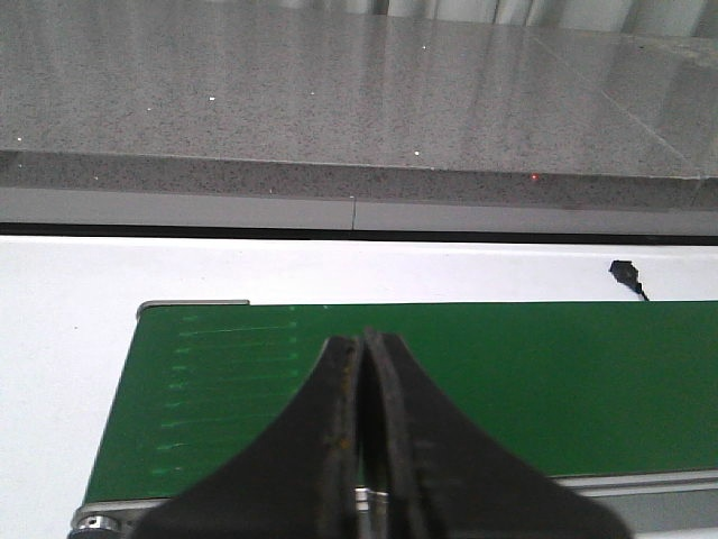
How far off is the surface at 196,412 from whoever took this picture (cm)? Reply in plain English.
The camera sees the surface at 196,412 at a depth of 33.7 cm.

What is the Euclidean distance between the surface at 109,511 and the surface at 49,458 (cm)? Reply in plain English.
The vector from the surface at 109,511 to the surface at 49,458 has a length of 12.6 cm.

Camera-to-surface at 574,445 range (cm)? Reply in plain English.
From where the picture was taken, the surface at 574,445 is about 34.1 cm away.

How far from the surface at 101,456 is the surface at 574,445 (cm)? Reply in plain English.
The direct distance between the surface at 574,445 and the surface at 101,456 works out to 27.8 cm.

